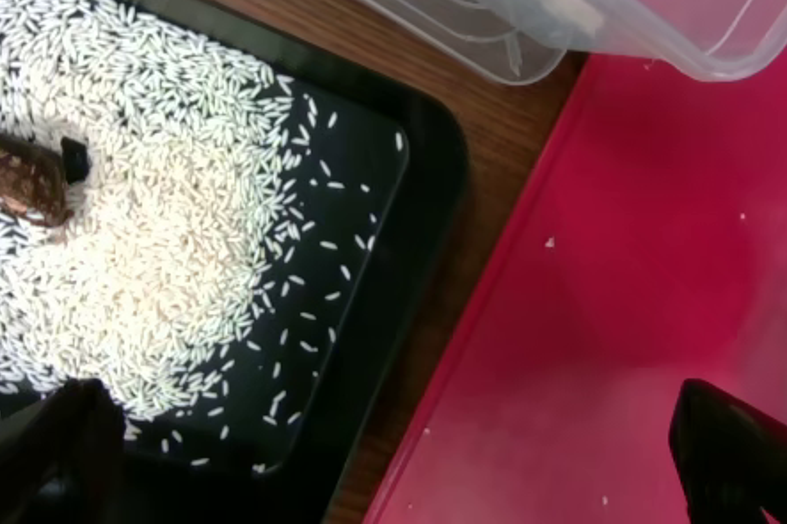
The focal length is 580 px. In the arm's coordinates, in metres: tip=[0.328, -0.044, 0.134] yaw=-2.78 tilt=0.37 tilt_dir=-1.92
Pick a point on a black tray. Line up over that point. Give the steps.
Black tray: pixel (169, 494)
Going straight down, the gripper lands at: (307, 228)
Gap right in the picture: about -0.060 m
Gap up in the picture: about -0.112 m
Picture right, in the arm's axes = (cos(yaw), sin(yaw)) = (cos(-2.78), sin(-2.78)) = (-0.935, -0.354)
Picture up, in the arm's axes = (-sin(yaw), cos(yaw)) = (0.354, -0.935)
Move = gap right * picture right + gap up * picture up = -0.060 * (-0.935, -0.354) + (-0.112) * (0.354, -0.935) = (0.016, 0.126) m
Goal = tip + move = (0.328, -0.044) + (0.016, 0.126) = (0.344, 0.082) m
Length of the move = sqrt(0.016^2 + 0.126^2) = 0.127 m
Lined up before moving (within 0.02 m)? 0.127 >= 0.02, so no
